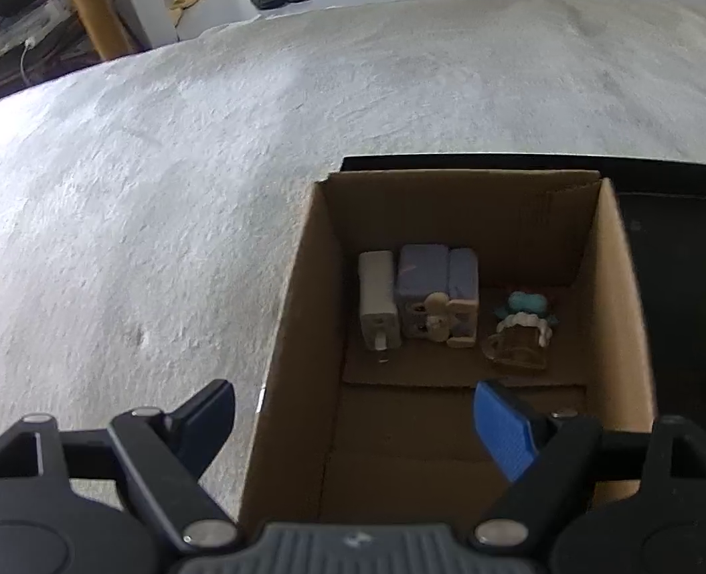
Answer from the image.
<question>Which would the camera see as farther away: the white charger seen at 380,309 or the cardboard box seen at 290,332? Answer in a sentence.</question>
<answer>Of the white charger seen at 380,309 and the cardboard box seen at 290,332, the one sitting further away is the white charger.</answer>
<question>Which would the camera see as farther away: the white fluffy bed cover seen at 129,198 or the lilac block toy seen at 438,302? Answer in a sentence.</question>
<answer>Of the white fluffy bed cover seen at 129,198 and the lilac block toy seen at 438,302, the one sitting further away is the white fluffy bed cover.</answer>
<question>Which would the camera see as farther away: the spot at pixel 449,26 or the teal-topped figurine seen at 520,335? Answer in a sentence.</question>
<answer>Of the spot at pixel 449,26 and the teal-topped figurine seen at 520,335, the one sitting further away is the spot at pixel 449,26.</answer>
<question>Which would the camera see as farther away: the spot at pixel 133,26 or the spot at pixel 29,336? Answer in a sentence.</question>
<answer>Of the spot at pixel 133,26 and the spot at pixel 29,336, the one sitting further away is the spot at pixel 133,26.</answer>
<question>In three-dimensional space, how far apart are the white charger seen at 380,309 and the spot at pixel 367,274? (Unit: millimeters) Answer in a sentence.</question>
<answer>distance from the white charger seen at 380,309 to the spot at pixel 367,274 is roughly 26 millimetres</answer>
